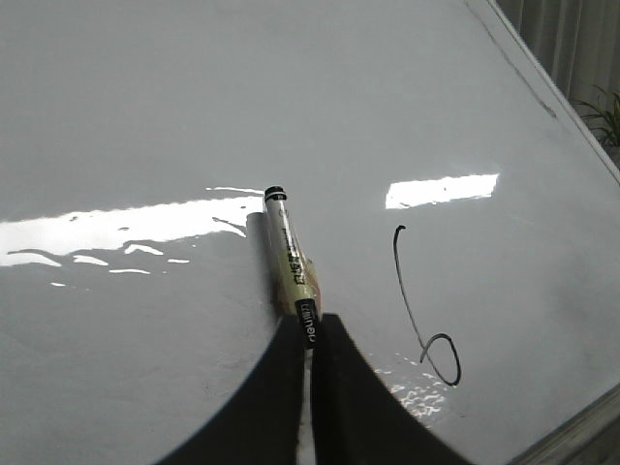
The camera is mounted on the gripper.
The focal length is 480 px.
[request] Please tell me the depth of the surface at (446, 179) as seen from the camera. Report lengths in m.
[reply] 0.439 m.
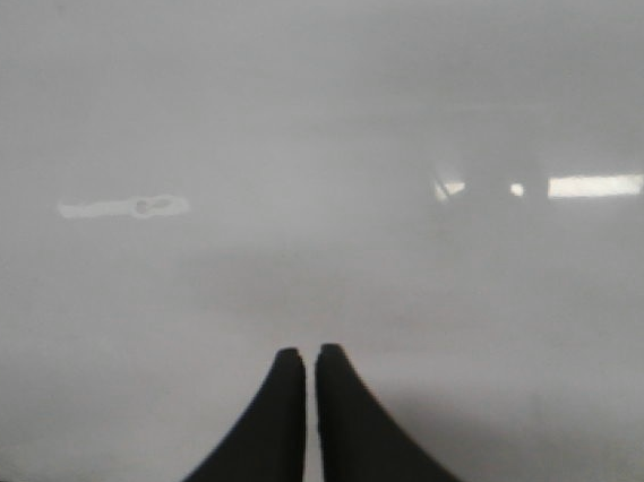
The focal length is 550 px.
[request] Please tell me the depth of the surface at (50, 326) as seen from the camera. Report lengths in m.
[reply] 0.249 m.
